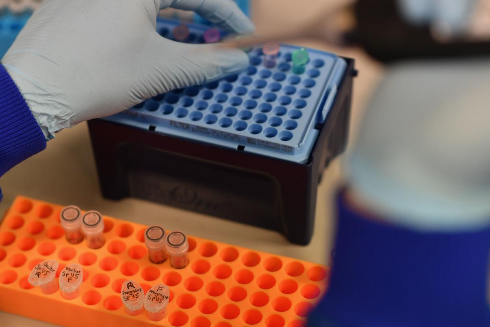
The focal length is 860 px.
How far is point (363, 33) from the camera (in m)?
0.34
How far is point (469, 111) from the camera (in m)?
0.33
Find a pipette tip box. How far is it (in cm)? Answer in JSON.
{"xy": [234, 141], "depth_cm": 50.1}
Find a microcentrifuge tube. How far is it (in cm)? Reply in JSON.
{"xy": [93, 229], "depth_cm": 50.0}
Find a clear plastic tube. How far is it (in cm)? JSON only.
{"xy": [156, 244], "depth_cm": 49.1}
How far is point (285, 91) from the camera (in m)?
0.52
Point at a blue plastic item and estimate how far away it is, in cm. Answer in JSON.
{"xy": [247, 104], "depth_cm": 51.7}
